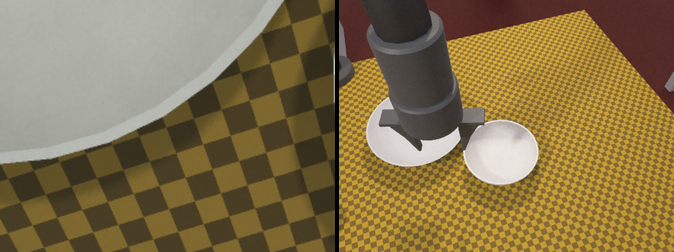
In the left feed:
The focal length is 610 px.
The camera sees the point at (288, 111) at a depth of 18.4cm.
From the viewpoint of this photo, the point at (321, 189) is 19.2cm away.
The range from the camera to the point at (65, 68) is 16.4cm.
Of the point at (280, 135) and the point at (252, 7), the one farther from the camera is the point at (280, 135).
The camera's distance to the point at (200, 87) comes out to 14.7cm.
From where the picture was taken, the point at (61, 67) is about 16.5cm away.
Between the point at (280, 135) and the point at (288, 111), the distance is 0.8cm.
